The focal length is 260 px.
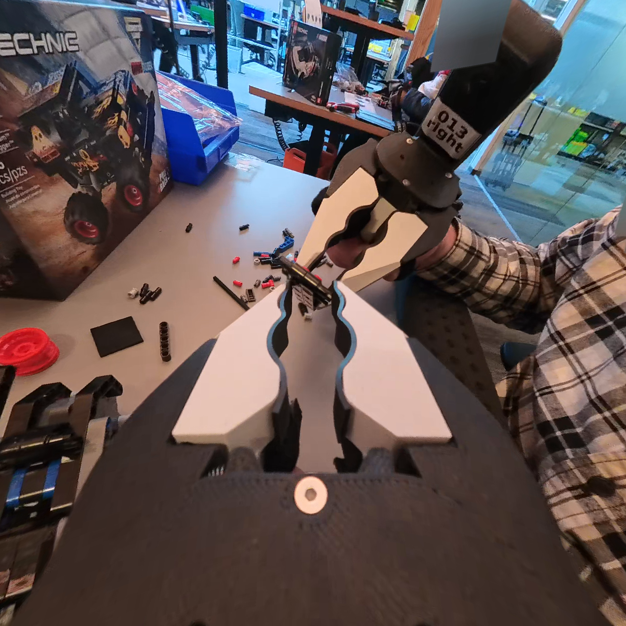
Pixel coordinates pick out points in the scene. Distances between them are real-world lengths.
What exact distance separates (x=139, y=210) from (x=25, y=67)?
163 mm

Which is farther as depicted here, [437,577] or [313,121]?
[313,121]

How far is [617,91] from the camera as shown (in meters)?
2.51

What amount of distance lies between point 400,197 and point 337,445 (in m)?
0.20

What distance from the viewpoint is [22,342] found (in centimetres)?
19.9

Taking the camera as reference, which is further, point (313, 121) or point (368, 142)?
point (313, 121)

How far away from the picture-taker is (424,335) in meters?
0.29

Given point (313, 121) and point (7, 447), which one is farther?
point (313, 121)

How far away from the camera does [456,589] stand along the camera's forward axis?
3.9 cm

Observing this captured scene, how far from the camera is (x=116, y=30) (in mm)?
249

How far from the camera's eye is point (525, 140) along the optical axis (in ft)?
10.73

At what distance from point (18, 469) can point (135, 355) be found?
0.383 feet

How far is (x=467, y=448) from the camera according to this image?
2.38 inches

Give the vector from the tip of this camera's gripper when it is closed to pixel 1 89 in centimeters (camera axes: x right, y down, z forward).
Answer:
(-19.9, -12.7, 1.6)

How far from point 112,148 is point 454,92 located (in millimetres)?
315

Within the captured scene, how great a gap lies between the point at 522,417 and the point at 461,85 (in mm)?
270

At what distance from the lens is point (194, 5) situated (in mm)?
2719

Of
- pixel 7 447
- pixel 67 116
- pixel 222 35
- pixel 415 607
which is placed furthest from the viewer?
pixel 222 35

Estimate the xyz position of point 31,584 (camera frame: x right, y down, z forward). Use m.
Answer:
(-0.106, 0.103, 0.099)

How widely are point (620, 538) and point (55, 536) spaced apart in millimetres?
291

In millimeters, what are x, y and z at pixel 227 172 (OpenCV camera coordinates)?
(-162, -265, 497)

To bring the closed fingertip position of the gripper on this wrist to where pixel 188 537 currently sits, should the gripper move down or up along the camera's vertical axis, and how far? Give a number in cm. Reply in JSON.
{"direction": "down", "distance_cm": 5.3}

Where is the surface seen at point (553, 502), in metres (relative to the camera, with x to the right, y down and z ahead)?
(0.168, 0.132, 0.184)

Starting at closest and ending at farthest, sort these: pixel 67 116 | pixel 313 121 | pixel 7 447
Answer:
pixel 7 447, pixel 67 116, pixel 313 121

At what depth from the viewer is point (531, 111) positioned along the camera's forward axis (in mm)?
3103

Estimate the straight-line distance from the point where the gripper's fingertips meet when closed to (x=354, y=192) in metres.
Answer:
0.08

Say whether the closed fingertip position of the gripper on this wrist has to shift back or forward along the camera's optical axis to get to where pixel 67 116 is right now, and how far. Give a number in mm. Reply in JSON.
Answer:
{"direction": "forward", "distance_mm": 62}
